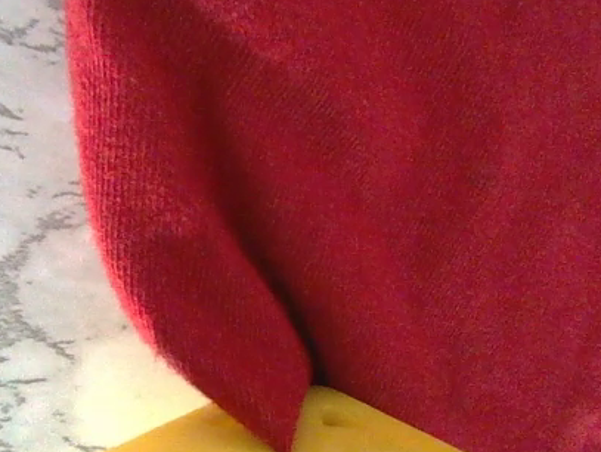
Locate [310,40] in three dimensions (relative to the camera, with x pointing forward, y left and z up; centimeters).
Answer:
(7.6, -0.1, 2.4)

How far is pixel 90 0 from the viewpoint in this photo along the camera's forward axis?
0.214ft

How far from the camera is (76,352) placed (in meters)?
0.08

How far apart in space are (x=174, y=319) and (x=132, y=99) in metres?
0.03

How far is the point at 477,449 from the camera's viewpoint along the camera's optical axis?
10.2cm

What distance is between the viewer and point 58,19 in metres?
0.07

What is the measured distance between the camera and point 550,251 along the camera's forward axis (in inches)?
3.86

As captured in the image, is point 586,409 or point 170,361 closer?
point 170,361

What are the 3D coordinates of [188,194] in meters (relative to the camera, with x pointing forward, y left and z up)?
(0.072, 0.014, 0.004)

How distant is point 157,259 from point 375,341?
0.04m

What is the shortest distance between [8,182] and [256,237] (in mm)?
33

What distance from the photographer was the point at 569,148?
0.313 feet

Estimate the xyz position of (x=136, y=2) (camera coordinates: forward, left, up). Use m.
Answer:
(0.067, 0.019, 0.026)

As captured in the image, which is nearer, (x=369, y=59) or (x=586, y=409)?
(x=369, y=59)

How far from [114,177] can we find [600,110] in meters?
0.08

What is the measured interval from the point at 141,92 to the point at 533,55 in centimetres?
5.9

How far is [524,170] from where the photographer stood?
9.3 cm

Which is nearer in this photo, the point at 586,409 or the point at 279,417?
the point at 279,417

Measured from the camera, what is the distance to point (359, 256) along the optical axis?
0.09 m

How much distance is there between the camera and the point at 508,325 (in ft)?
0.32

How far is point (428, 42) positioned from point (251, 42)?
1.06 inches
